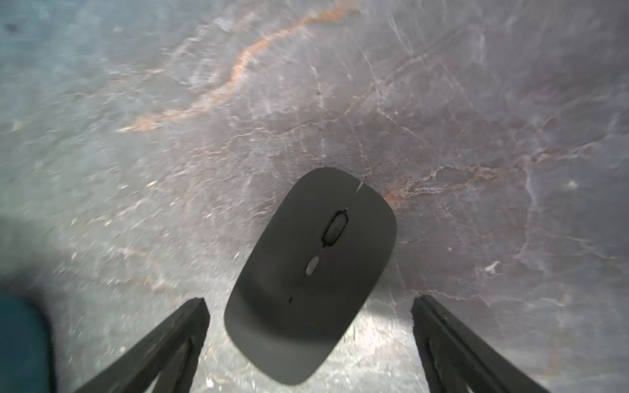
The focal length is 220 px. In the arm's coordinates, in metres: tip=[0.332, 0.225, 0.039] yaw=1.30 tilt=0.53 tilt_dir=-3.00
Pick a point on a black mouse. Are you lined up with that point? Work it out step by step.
Black mouse: at (319, 255)
Spot straight below the gripper: (314, 308)
Gap right in the picture ~ 0.003 m
Gap up in the picture ~ 0.023 m
Picture right, in the arm's axes = (cos(yaw), sin(yaw)) = (cos(1.30), sin(1.30)) = (0.267, 0.964)
Picture up, in the arm's axes = (-sin(yaw), cos(yaw)) = (-0.964, 0.267)
Move = gap right * picture right + gap up * picture up = 0.003 * (0.267, 0.964) + 0.023 * (-0.964, 0.267) = (-0.021, 0.009) m
Goal = tip + move = (0.332, 0.225) + (-0.021, 0.009) = (0.311, 0.234) m
Length of the move = sqrt((-0.021)**2 + 0.009**2) = 0.023 m
Lined up (within 0.02 m)? 0.023 >= 0.02, so no
